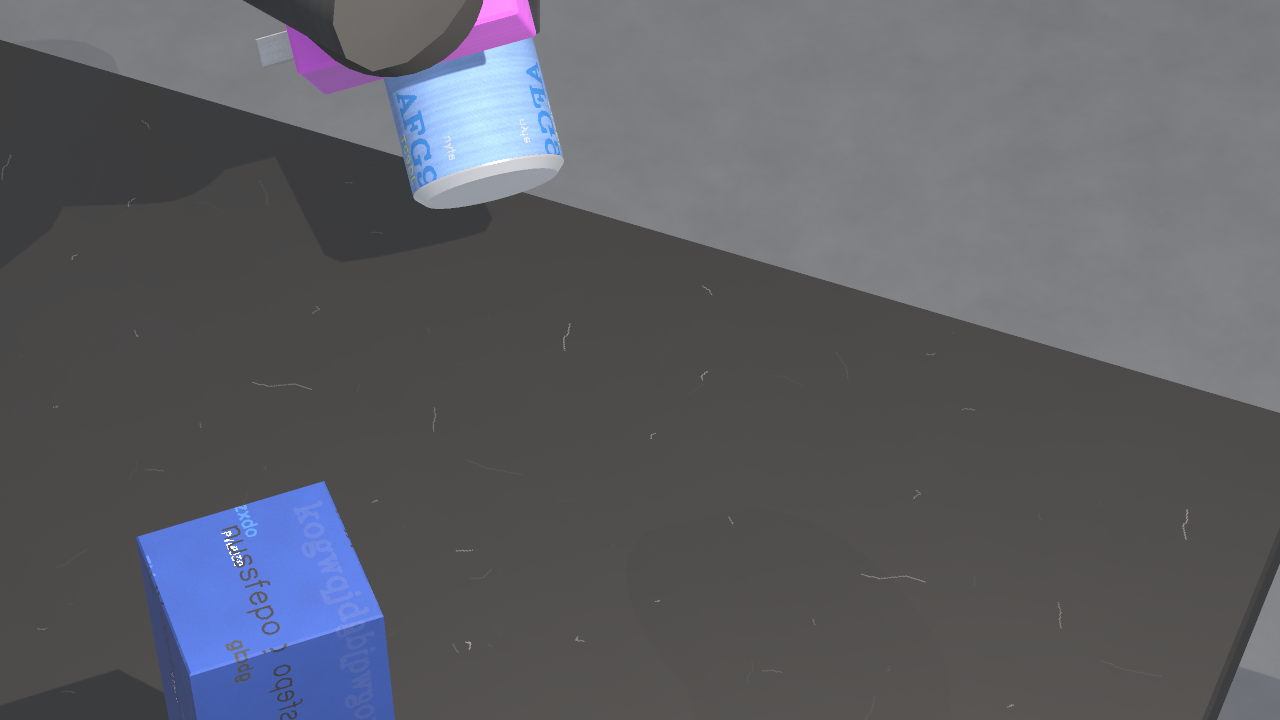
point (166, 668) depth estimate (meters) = 1.35
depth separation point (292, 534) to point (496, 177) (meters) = 0.21
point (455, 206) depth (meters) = 1.57
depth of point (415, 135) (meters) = 1.54
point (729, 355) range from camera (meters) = 1.64
